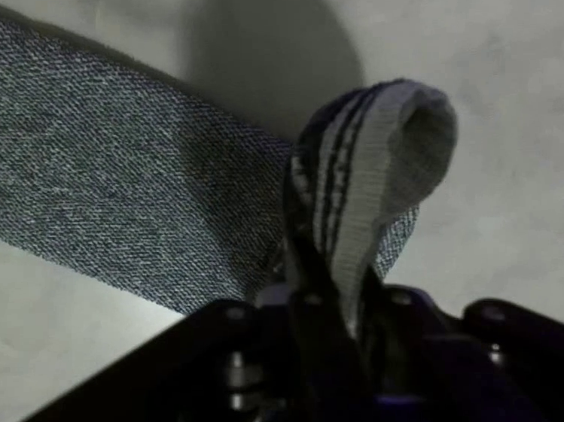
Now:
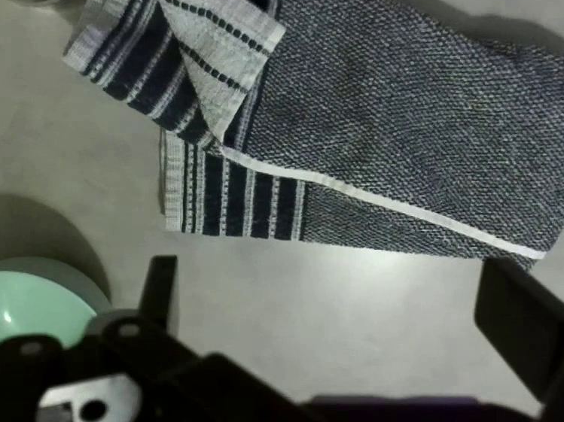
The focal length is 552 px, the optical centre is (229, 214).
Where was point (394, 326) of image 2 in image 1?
[39, 317]
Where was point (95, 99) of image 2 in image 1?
out of view
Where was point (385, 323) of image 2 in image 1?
[28, 312]
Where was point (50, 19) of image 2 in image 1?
out of view
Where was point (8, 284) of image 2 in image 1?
out of view
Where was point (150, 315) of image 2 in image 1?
on the gripper
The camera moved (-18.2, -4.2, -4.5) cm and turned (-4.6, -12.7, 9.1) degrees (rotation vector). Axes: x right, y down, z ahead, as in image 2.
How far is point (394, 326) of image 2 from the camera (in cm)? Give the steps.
Same point in image 1: (39, 317)
Lens distortion: small
Corrected for the turn = (39, 317) rotated by (4.6, 12.7, -9.1) degrees = (183, 286)
Parallax in x = 183 − 394 = -211 px
Pixels from centre = 183 − 229 = -46 px
Depth = (focal length × move right − pixels from centre × move ahead) ÷ parallax = (552 × (-18.2) − (-46) × (-4.5)) ÷ (-211) = (-10046.4 − 207) ÷ (-211) = -10253.4 ÷ (-211) = 48.6 cm
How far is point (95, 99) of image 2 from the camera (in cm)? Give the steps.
Same point in image 1: out of view, so can't triangulate
Estimated depth ≈ 42.8 cm
